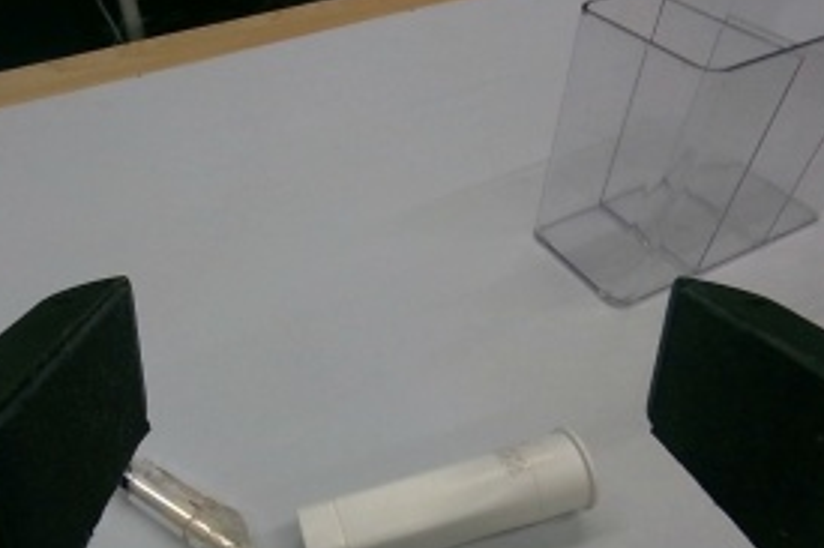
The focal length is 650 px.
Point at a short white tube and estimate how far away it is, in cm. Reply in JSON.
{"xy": [370, 528], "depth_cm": 18.8}
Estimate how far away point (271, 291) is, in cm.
28.3
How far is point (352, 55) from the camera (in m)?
0.434
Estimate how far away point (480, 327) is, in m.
0.266
